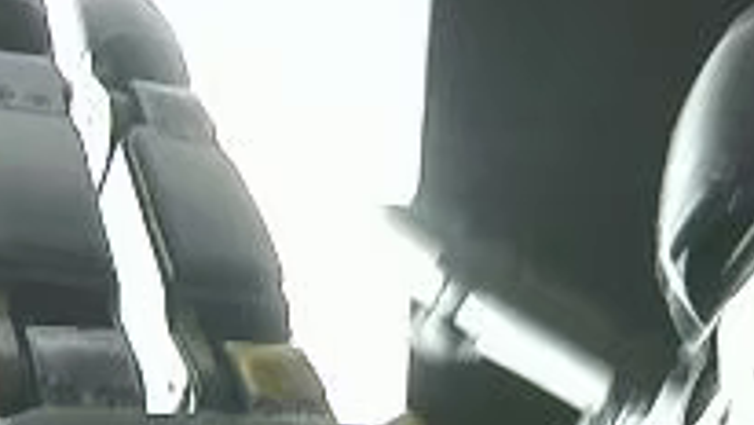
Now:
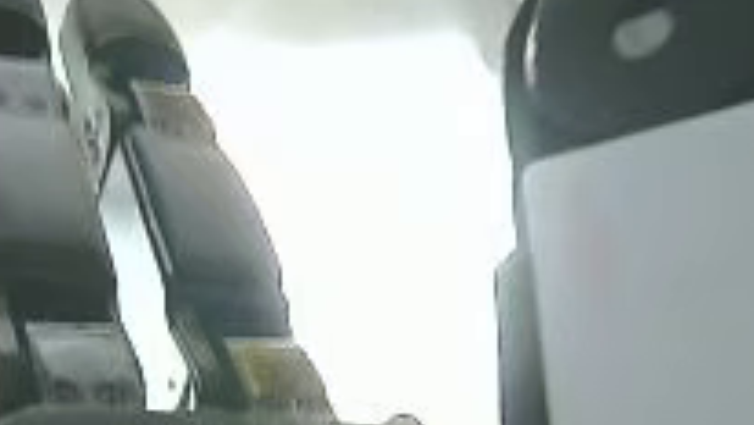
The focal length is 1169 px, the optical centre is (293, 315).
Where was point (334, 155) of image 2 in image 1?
out of view
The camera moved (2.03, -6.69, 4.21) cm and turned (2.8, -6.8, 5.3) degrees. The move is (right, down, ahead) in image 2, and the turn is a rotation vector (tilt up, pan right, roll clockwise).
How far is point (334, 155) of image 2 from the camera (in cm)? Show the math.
In image 1: out of view, so can't triangulate
Depth by eye ≈ 50.0 cm
